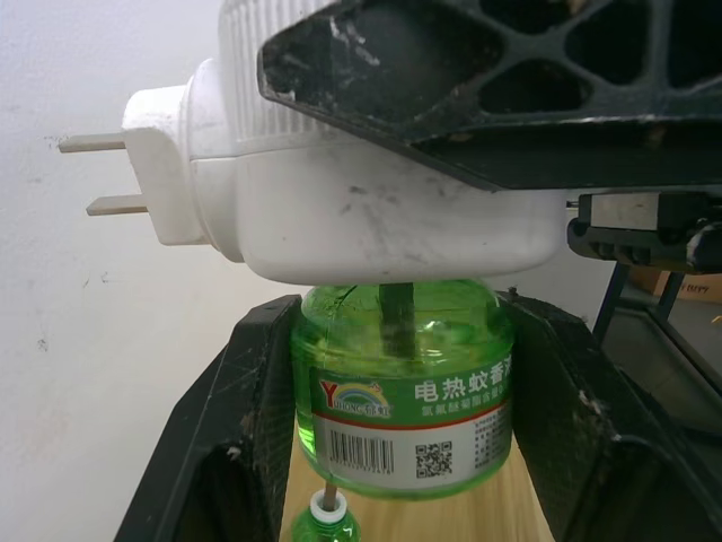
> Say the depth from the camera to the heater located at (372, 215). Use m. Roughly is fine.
Approximately 0.06 m.
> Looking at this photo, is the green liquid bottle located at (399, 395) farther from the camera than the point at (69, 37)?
no
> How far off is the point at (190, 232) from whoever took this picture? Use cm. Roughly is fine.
Its depth is about 8 cm.
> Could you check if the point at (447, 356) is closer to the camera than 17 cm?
yes
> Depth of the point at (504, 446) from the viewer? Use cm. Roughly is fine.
Approximately 8 cm.
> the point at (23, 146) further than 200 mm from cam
yes
